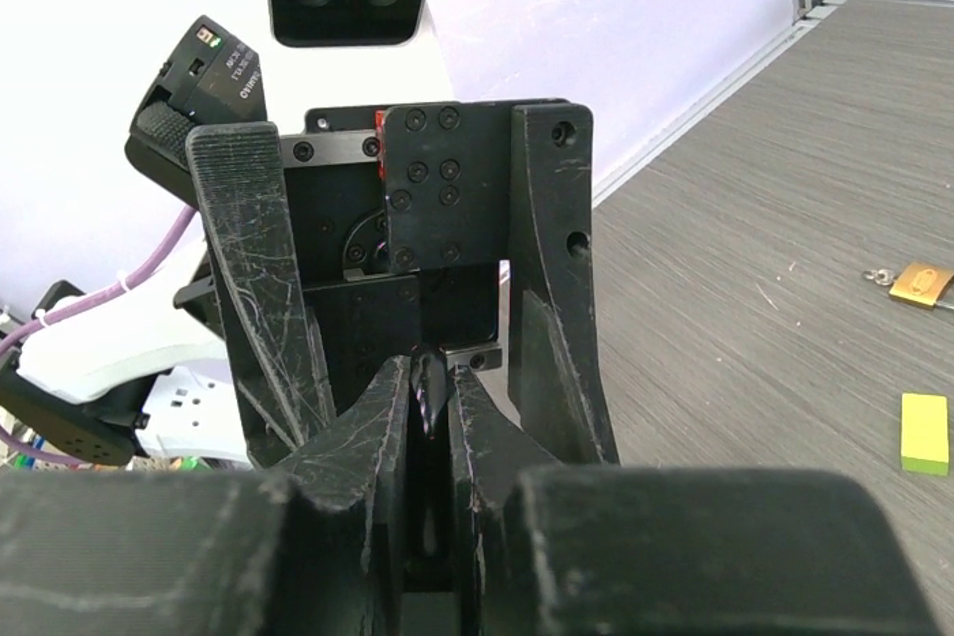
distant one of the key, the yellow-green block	key
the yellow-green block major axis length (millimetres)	55
